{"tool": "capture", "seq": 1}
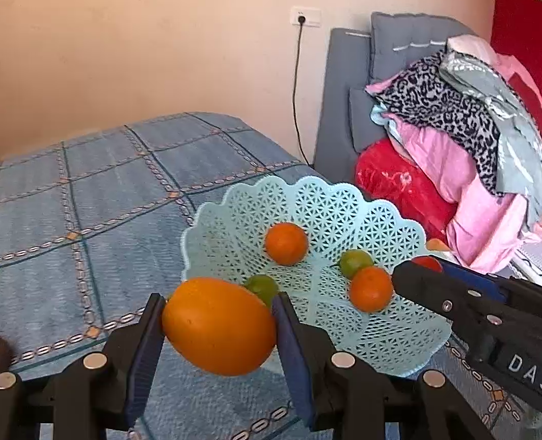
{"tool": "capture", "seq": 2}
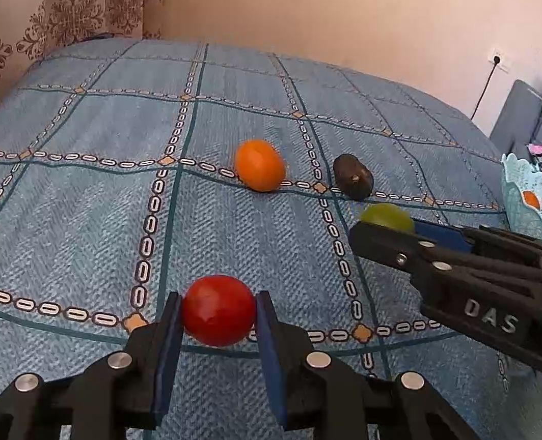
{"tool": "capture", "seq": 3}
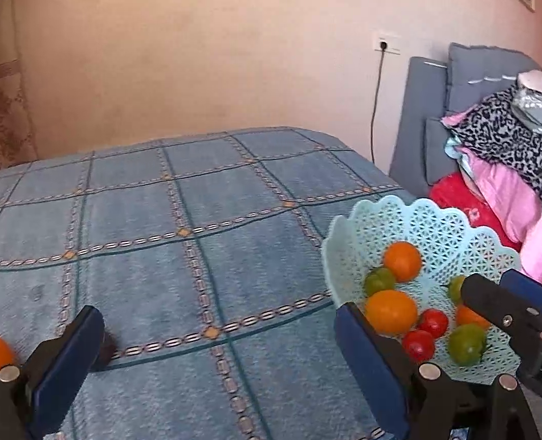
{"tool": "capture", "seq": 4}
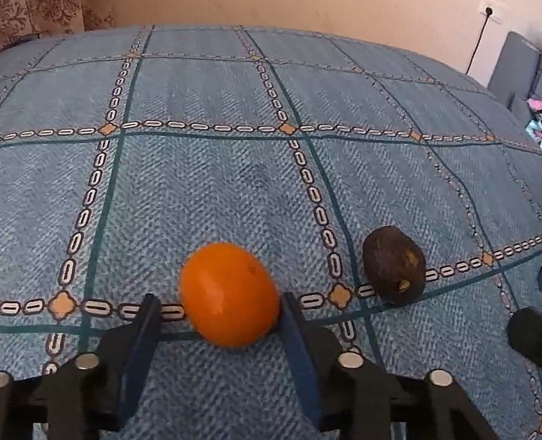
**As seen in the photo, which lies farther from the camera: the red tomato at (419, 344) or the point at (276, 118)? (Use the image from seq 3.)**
The point at (276, 118)

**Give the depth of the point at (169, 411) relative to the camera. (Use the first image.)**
Approximately 7.0 in

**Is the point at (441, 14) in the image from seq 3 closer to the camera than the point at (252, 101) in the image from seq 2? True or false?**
False

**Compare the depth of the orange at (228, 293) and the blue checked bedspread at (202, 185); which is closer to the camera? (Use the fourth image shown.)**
The orange

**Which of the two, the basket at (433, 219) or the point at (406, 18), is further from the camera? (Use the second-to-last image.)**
The point at (406, 18)

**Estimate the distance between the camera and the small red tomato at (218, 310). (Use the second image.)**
Approximately 4.2 in

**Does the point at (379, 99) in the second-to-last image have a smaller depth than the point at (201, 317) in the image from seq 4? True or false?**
False

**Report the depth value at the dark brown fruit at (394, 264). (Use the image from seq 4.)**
Approximately 5.3 in

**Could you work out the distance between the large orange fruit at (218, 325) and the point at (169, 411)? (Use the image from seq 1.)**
Approximately 5.2 in

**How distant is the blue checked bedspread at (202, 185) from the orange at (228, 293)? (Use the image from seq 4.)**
Approximately 3.2 in

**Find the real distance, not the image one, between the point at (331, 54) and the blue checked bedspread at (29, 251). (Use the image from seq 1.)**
Approximately 61.4 in

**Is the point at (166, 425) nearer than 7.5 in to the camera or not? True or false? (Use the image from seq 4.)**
True

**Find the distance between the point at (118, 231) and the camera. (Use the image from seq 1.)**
Approximately 11.8 in

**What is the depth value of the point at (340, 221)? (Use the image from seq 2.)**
Approximately 9.3 in

